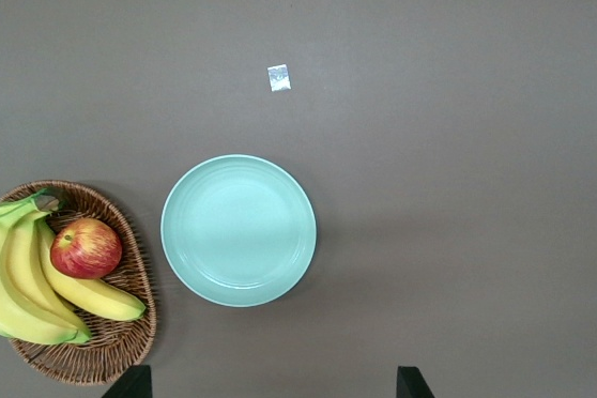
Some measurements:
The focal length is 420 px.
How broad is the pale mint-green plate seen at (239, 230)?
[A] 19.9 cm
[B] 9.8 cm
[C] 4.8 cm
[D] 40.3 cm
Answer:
A
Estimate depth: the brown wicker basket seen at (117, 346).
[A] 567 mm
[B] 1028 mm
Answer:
A
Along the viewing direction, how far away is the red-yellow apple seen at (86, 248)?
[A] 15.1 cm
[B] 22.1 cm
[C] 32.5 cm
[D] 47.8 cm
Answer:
D
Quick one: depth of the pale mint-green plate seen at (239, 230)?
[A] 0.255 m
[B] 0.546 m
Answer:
B
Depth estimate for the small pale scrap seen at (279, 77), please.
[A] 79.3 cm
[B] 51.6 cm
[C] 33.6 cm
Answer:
B
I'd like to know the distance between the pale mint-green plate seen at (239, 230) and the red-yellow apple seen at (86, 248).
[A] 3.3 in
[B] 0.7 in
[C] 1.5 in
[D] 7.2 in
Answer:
D
